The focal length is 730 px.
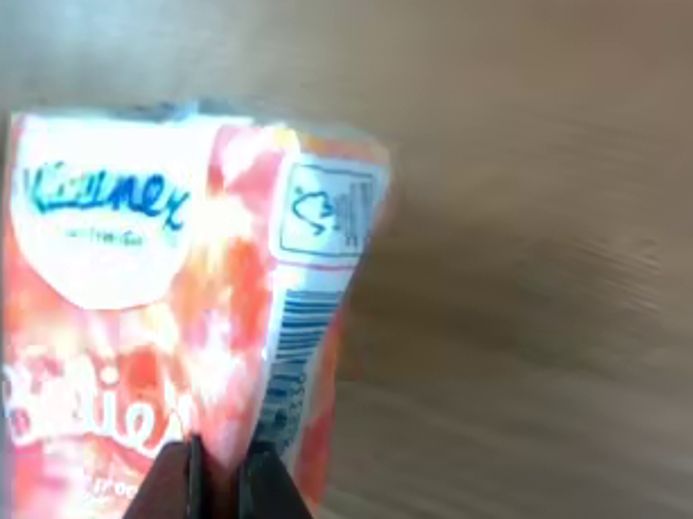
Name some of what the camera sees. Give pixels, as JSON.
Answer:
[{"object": "tissue pack", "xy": [163, 323]}]

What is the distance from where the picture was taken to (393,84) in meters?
0.161

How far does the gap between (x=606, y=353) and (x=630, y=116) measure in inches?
1.84

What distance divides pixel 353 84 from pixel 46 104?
8.0cm

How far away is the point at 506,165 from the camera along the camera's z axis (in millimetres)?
157

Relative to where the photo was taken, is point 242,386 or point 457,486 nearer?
point 242,386

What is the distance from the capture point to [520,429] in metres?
0.159

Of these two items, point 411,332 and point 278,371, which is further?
point 411,332

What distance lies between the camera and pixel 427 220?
16.1 centimetres

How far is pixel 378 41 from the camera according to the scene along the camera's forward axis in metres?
0.161

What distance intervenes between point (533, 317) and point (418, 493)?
0.146ft

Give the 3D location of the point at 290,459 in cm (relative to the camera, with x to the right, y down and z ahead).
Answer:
(-0.7, 2.4, 9.1)

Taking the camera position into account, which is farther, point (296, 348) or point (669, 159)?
point (669, 159)

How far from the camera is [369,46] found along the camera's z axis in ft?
0.530

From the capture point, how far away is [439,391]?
0.161m

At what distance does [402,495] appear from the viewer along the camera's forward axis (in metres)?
0.164

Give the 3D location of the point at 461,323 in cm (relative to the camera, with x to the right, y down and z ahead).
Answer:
(2.3, 1.3, 16.0)

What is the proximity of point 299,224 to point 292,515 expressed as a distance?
3.1 cm
